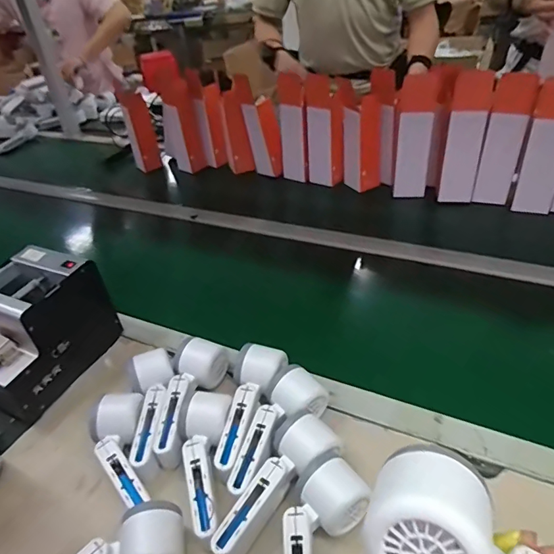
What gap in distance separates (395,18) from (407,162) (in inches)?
24.03

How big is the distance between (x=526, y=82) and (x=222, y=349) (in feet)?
2.23

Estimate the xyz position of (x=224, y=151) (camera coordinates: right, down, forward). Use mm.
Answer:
(-132, -311, 1129)

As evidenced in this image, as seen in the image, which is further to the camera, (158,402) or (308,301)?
(308,301)

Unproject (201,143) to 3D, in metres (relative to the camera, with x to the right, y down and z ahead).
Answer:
(-0.187, -0.327, 1.117)

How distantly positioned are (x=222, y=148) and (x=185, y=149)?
91 millimetres

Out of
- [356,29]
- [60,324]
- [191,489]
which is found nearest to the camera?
[191,489]

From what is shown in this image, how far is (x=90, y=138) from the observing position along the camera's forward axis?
1405 millimetres

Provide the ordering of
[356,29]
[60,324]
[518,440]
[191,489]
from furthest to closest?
[356,29] → [60,324] → [518,440] → [191,489]

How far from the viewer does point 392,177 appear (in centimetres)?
98.1

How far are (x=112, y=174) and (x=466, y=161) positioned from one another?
0.89 m

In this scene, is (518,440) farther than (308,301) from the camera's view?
No

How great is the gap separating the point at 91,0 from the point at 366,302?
130.9 cm

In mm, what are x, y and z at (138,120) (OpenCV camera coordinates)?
(-335, -378, 1097)

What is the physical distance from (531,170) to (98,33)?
1.42 metres

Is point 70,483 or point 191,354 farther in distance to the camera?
point 191,354

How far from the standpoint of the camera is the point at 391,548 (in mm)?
223

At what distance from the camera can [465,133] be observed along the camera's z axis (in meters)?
0.85

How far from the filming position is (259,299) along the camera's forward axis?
135.5 cm

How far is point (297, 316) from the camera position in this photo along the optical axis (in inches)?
53.82

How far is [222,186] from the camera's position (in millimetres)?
1220

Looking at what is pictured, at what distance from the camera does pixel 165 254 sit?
1.28 metres

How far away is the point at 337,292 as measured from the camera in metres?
1.32
